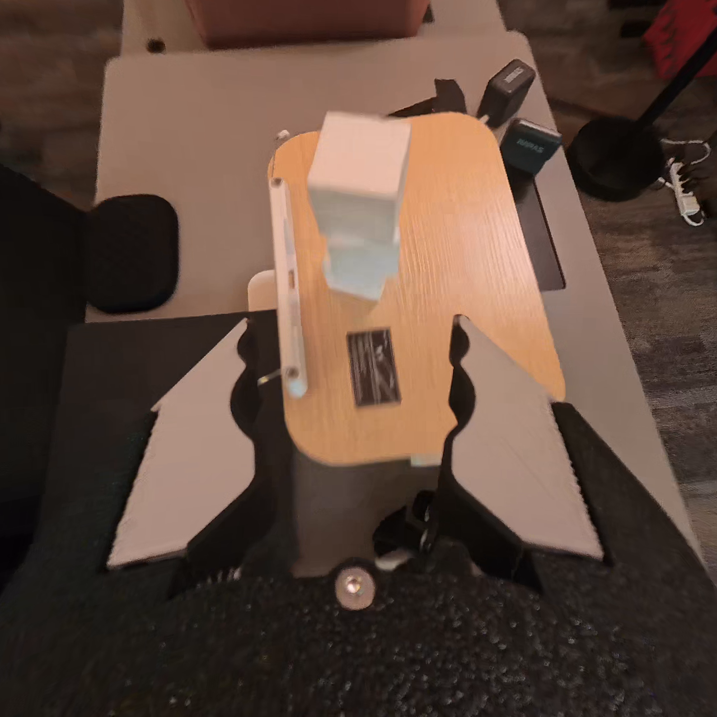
- How much greater is the camera distance to the point at (649, 72) than to the point at (641, 246) (inches)?
- 10 in.
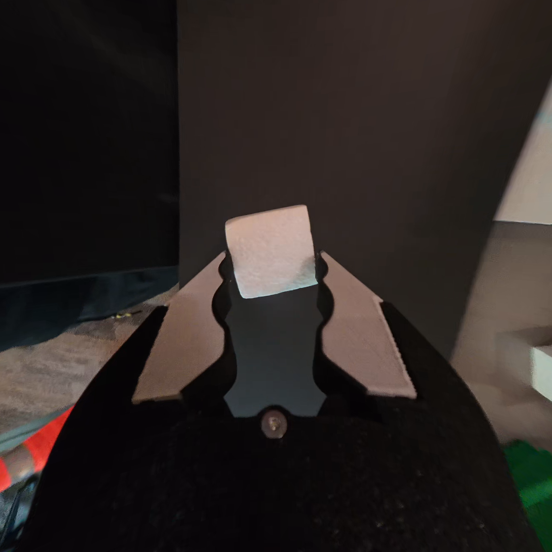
- How much greater is the camera distance to the point at (338, 221) than to the point at (275, 266) (inches)?
- 3 in.
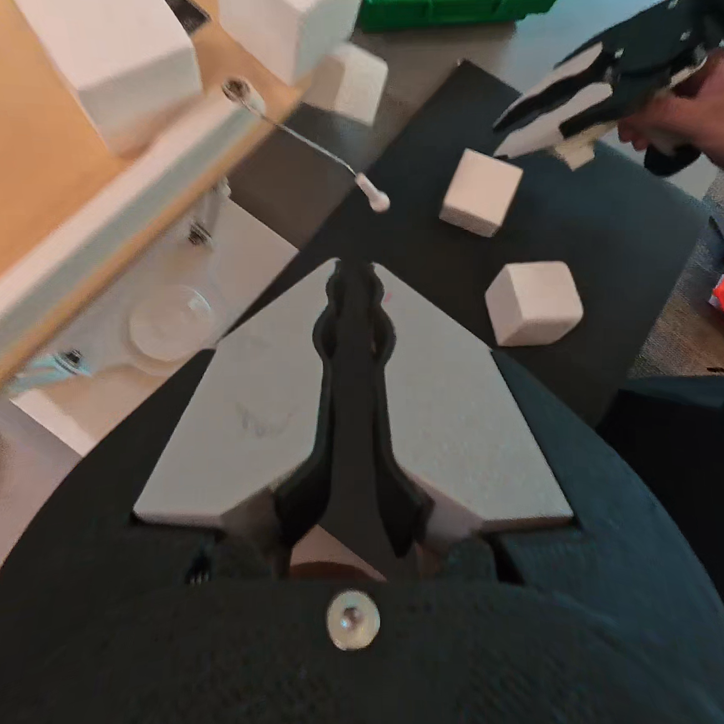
- How much greater is the camera distance to the point at (491, 292) than to the point at (309, 281) (inches)?
- 10 in.
